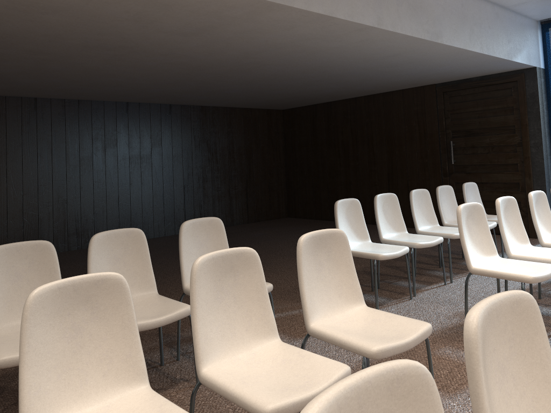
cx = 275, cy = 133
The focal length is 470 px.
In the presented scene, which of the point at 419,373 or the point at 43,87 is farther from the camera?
the point at 43,87

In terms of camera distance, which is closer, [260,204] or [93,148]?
[93,148]

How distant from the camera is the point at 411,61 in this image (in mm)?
5937

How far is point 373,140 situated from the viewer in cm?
891

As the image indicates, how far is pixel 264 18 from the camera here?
390 cm

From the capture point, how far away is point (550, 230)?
4.30m

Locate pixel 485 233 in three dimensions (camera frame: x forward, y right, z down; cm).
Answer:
(359, 160, 76)

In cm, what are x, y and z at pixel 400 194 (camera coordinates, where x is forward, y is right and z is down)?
(845, 224, 110)

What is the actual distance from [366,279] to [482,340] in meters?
3.97

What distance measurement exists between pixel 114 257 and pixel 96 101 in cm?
566

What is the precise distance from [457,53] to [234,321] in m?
4.63

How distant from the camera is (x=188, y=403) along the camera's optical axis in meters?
2.54

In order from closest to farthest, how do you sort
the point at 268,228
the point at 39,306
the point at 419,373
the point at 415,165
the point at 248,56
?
the point at 419,373
the point at 39,306
the point at 248,56
the point at 415,165
the point at 268,228

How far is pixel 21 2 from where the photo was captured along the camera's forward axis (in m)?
3.28

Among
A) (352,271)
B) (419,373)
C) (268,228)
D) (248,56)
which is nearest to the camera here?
(419,373)

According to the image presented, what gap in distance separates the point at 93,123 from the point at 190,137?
6.18ft

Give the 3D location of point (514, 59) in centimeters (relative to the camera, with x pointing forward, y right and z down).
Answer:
(628, 319, -98)

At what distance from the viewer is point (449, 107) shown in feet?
25.6

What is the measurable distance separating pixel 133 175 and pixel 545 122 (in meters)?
6.68

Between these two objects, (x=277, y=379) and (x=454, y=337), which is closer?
(x=277, y=379)

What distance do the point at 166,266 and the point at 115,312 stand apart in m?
4.50

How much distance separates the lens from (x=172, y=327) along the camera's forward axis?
3.74 meters

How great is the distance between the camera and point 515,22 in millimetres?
6403
